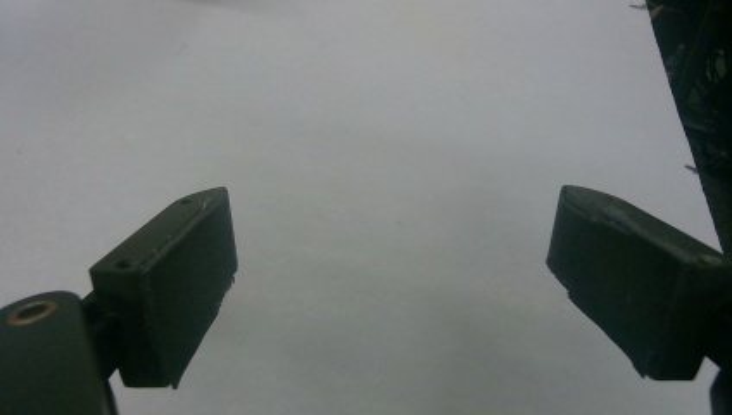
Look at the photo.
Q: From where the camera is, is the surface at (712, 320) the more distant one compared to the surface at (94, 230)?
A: No.
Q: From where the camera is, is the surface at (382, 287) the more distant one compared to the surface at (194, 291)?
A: Yes.
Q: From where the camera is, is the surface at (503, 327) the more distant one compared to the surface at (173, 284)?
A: Yes.
